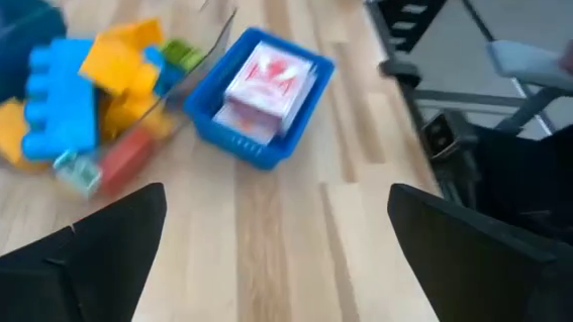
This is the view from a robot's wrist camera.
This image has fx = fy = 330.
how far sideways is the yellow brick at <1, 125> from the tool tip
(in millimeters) 240 millimeters to the left, roughly.
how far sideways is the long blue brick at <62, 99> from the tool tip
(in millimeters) 179 millimeters to the left, roughly.
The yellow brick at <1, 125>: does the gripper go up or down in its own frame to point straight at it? Move the gripper down.
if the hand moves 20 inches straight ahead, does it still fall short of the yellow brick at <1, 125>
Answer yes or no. No.
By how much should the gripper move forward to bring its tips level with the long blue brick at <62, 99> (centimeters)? Close to 18.7 centimeters.
